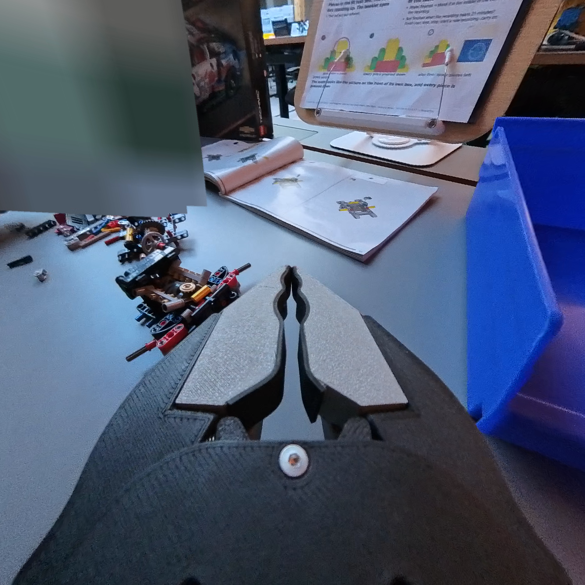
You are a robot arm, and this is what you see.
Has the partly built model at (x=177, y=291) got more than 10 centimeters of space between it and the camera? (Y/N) Y
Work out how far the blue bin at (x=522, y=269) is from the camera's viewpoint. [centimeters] From the lens, the blue bin at (x=522, y=269) is about 12 centimeters away.
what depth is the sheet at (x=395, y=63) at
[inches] Looking through the camera, the sheet at (x=395, y=63) is about 14 inches away.
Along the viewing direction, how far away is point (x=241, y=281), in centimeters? In this image, the depth of point (x=241, y=281) is roughly 26 centimeters.
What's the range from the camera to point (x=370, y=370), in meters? The distance between the lens and point (x=370, y=370) is 0.07 meters.
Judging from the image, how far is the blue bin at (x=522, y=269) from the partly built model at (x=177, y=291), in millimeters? The estimated distance from the partly built model at (x=177, y=291) to the blue bin at (x=522, y=269) is 231 millimeters.
